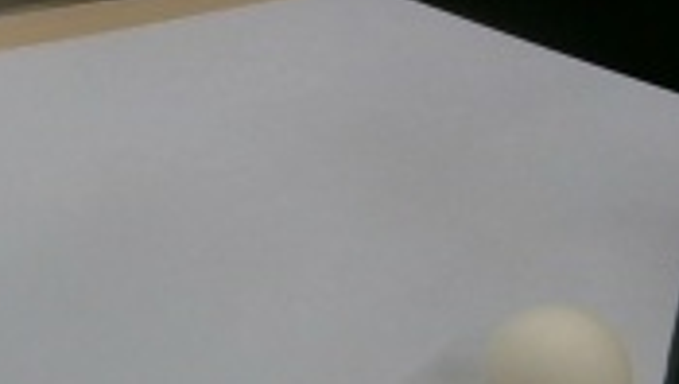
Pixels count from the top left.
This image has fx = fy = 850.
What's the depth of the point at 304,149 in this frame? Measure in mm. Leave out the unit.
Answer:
400
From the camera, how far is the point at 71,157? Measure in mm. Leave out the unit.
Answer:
351
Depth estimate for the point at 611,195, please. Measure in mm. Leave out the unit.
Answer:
414
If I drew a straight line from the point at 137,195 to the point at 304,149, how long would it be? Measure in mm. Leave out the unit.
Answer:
94
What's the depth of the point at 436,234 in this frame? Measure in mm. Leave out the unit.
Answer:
354
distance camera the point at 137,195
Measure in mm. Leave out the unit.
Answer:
335
